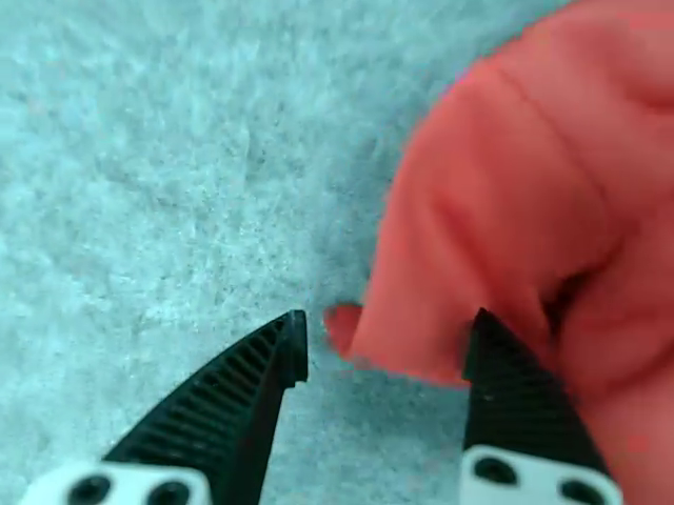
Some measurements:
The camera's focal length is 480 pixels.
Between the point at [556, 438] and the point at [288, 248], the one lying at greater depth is the point at [288, 248].
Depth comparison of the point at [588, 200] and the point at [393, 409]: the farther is the point at [393, 409].
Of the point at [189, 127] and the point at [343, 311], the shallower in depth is the point at [189, 127].
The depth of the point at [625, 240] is 4.8 inches.
